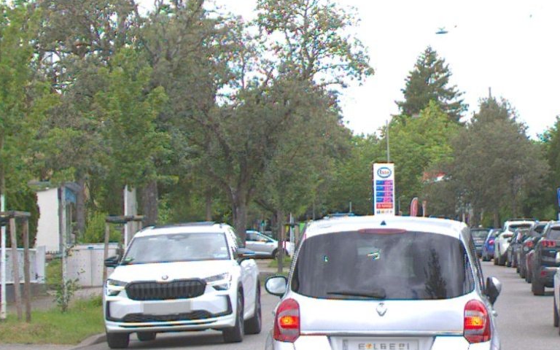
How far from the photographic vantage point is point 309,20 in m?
73.7

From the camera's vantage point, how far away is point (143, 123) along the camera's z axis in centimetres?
4883

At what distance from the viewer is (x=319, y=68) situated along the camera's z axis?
69.2 m

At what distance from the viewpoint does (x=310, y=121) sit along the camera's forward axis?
71.7 meters

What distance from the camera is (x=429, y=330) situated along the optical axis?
1679 centimetres

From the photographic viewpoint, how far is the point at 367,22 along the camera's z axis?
72.3 m

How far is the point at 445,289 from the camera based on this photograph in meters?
16.8

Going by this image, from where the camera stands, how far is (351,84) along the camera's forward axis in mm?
70503
